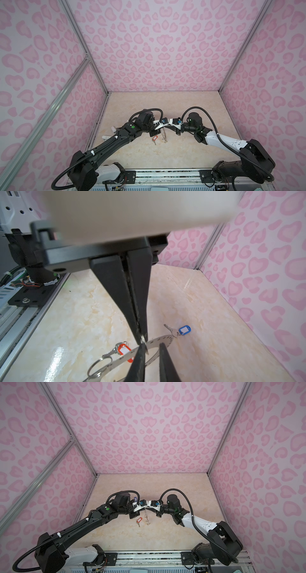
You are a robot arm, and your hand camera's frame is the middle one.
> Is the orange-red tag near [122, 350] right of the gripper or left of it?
left
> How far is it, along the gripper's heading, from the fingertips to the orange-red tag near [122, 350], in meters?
approximately 0.108 m
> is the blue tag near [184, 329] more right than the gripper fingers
yes
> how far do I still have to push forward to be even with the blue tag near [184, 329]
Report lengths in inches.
approximately 7.5 in
